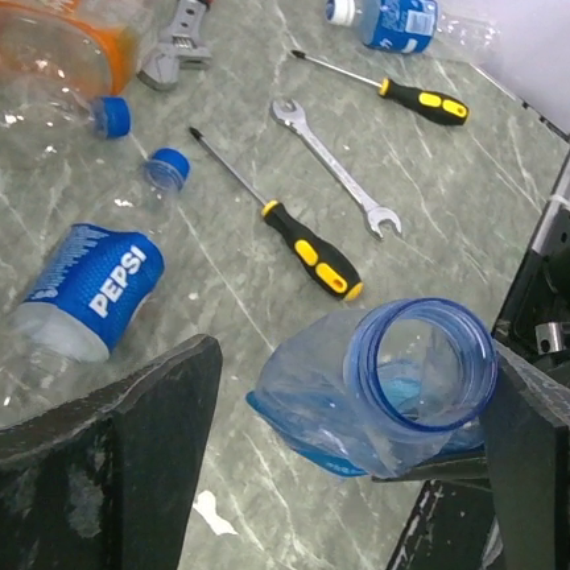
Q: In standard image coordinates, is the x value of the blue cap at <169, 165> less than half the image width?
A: Yes
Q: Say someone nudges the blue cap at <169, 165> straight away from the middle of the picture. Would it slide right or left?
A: Left
